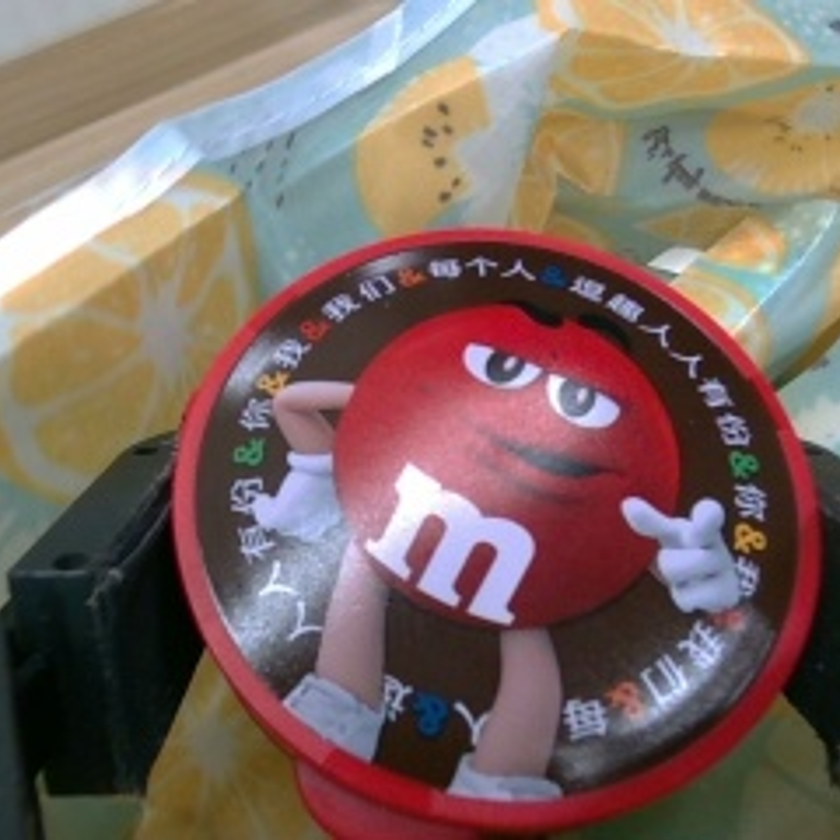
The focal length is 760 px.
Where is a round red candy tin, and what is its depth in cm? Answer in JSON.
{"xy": [495, 512], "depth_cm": 6.3}
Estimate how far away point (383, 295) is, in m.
0.073
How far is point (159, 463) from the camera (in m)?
0.083
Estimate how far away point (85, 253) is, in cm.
8.4
